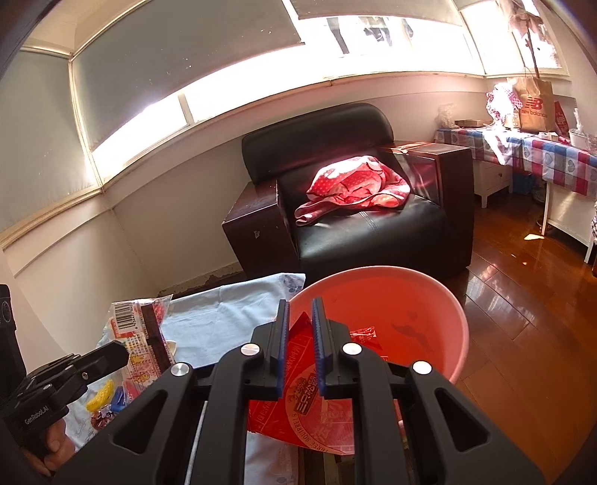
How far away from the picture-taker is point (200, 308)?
0.419 m

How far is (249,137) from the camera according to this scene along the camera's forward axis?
1122 millimetres

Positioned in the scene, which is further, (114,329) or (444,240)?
(444,240)

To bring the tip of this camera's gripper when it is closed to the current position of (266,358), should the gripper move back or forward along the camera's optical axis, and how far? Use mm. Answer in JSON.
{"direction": "back", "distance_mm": 54}

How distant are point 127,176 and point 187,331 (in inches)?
50.65

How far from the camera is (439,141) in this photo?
1339 mm

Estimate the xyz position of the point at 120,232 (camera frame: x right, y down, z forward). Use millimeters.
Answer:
(-1235, -96, 1234)

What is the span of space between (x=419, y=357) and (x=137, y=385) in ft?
1.175

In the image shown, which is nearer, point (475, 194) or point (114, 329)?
point (114, 329)

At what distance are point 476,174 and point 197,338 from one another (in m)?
1.677

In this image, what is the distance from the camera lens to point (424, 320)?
266mm

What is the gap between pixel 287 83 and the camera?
1134mm

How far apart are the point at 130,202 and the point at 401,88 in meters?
1.935

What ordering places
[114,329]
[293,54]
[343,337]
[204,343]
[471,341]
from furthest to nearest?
[293,54]
[471,341]
[204,343]
[114,329]
[343,337]

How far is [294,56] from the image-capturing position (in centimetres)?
105.6

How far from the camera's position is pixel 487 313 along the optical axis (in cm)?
61.6

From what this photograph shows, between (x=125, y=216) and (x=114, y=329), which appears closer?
(x=114, y=329)

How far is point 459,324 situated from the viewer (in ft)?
0.575

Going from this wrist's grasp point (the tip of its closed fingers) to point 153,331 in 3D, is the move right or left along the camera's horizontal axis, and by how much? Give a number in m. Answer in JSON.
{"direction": "left", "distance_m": 0.106}

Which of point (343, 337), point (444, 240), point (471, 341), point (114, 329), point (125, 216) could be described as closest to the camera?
point (343, 337)

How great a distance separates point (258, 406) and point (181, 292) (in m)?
1.666

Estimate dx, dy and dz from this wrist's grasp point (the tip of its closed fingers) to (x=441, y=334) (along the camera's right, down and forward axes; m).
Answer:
(0.172, 0.071, 0.096)

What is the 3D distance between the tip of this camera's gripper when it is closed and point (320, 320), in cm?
3.1

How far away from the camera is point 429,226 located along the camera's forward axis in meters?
0.695

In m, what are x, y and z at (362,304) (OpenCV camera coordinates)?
(0.091, 0.084, 0.319)

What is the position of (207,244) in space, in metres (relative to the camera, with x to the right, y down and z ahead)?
(-0.599, -0.013, 1.420)

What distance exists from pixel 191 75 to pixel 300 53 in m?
0.665
